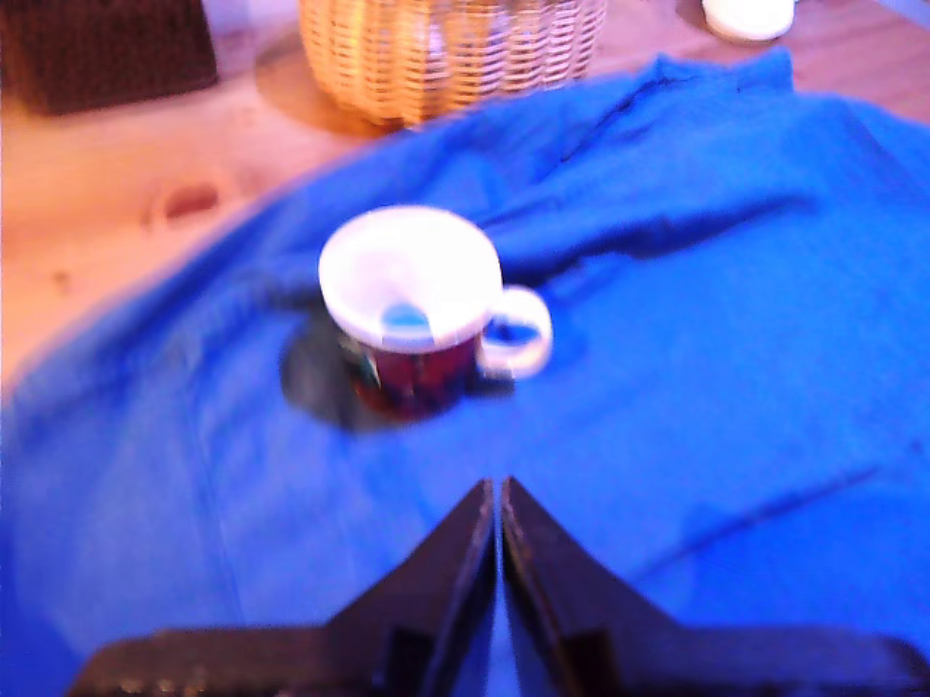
Input: Moving the blue cloth at (718, 228) which way, left or right, would make it more off-centre in the picture?
A) left
B) right
Output: B
Input: After spinning the image a half circle, would the blue cloth at (718, 228) lie right or left of centre?
A) right
B) left
Output: B
